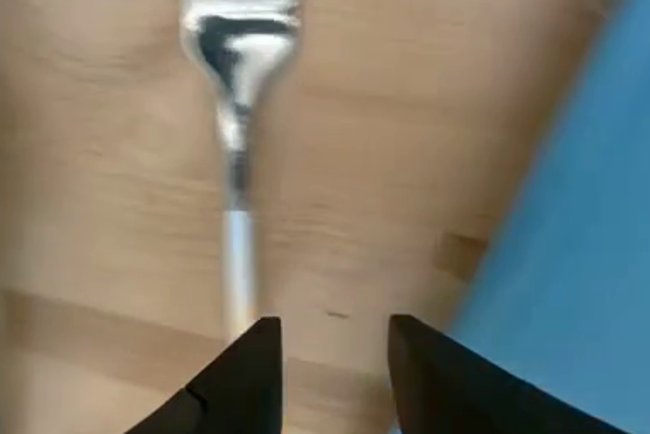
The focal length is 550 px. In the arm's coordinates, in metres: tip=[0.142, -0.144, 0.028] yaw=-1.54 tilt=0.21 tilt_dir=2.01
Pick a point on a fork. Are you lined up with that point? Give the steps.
Fork: at (233, 128)
Going straight down, the gripper lands at: (347, 243)
Error right in the picture ≈ -0.029 m
Error up in the picture ≈ 0.030 m
Picture right, in the arm's axes = (cos(yaw), sin(yaw)) = (cos(-1.54), sin(-1.54)) = (0.031, -1.000)
Picture up, in the arm's axes = (-sin(yaw), cos(yaw)) = (1.000, 0.031)
Move = error right × picture right + error up × picture up = -0.029 × (0.031, -1.000) + 0.030 × (1.000, 0.031) = (0.029, 0.030) m
New position = tip + move = (0.142, -0.144) + (0.029, 0.030) = (0.171, -0.114) m
Length of the move = √(0.029² + 0.030²) = 0.042 m
Lined up (within 0.02 m)? 0.042 ≥ 0.02, so no
